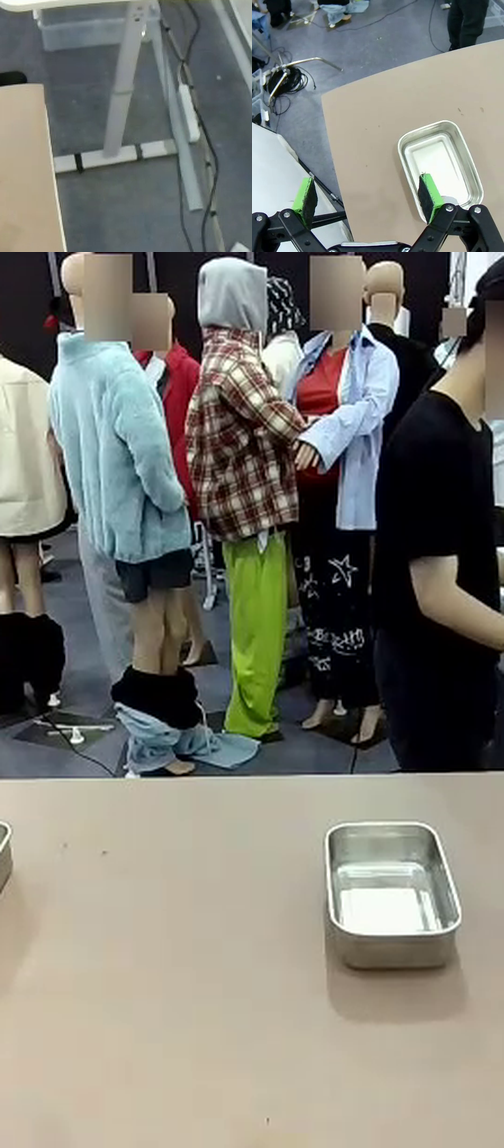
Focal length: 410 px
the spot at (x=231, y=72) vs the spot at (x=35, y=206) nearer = the spot at (x=35, y=206)
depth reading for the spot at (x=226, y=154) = 1.73 metres
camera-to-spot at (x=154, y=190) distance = 1.59 metres
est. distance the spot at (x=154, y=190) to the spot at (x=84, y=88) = 0.55 metres
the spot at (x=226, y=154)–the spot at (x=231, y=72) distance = 0.48 metres
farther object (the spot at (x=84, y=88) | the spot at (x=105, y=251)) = the spot at (x=84, y=88)
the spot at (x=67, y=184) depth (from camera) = 1.57 metres
